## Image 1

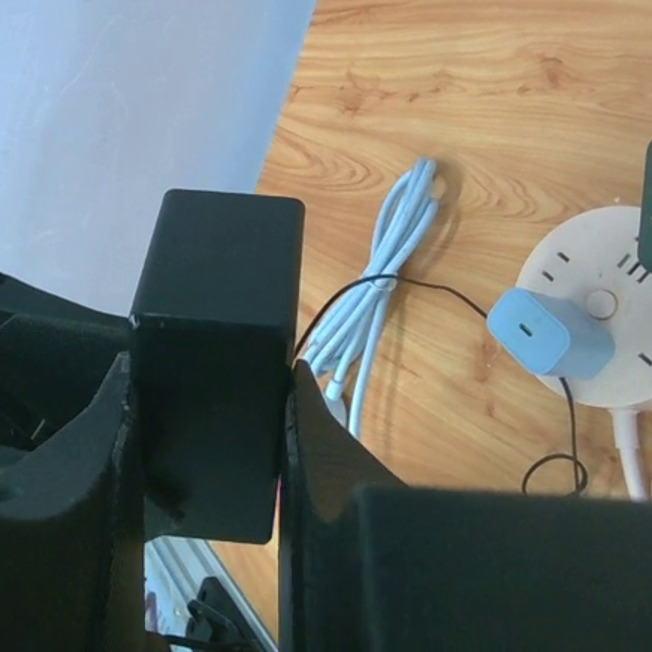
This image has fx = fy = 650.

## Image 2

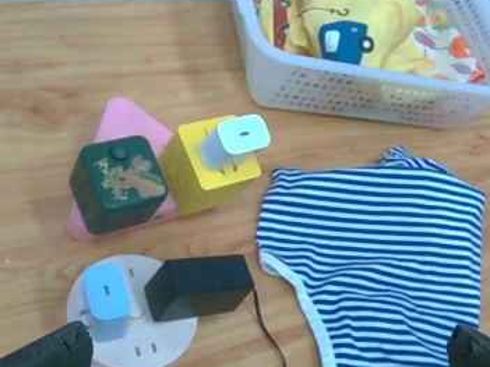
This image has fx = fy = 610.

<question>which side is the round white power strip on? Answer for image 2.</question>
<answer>left</answer>
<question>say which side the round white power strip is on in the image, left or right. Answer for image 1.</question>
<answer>right</answer>
